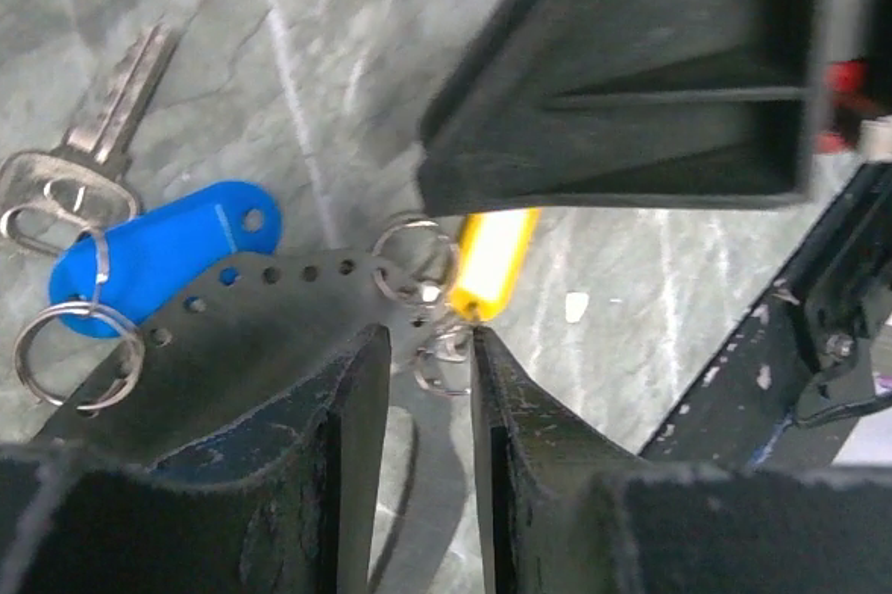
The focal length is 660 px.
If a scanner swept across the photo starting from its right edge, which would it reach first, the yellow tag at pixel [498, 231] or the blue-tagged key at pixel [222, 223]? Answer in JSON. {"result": "the yellow tag"}
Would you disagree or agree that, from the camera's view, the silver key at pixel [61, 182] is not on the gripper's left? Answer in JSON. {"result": "disagree"}
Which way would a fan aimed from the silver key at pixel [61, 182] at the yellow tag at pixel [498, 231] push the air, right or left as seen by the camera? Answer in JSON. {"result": "right"}
